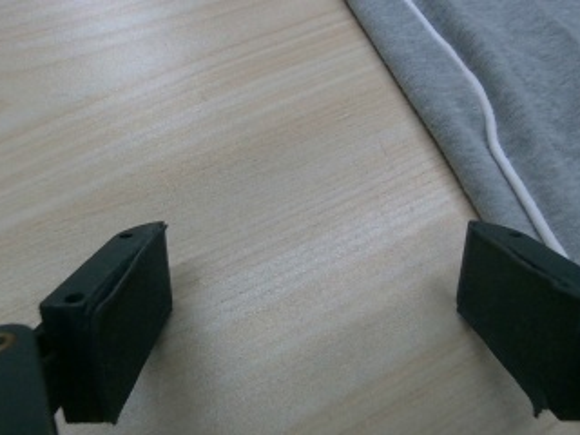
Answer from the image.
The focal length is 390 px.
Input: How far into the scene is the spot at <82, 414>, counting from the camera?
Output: 7.0 cm
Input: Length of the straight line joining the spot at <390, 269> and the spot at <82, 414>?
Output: 10.4 cm
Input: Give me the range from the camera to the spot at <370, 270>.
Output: 14.1 cm
